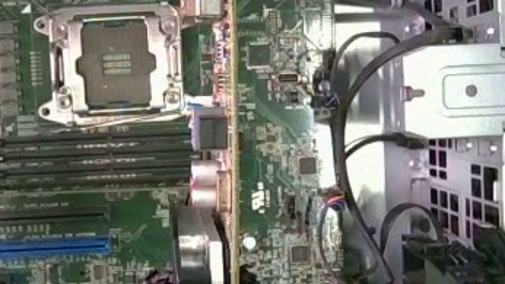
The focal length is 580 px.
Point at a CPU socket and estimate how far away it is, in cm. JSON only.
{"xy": [114, 51], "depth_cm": 36.7}
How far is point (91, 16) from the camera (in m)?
0.367
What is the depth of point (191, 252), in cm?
13.4
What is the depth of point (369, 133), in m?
0.390
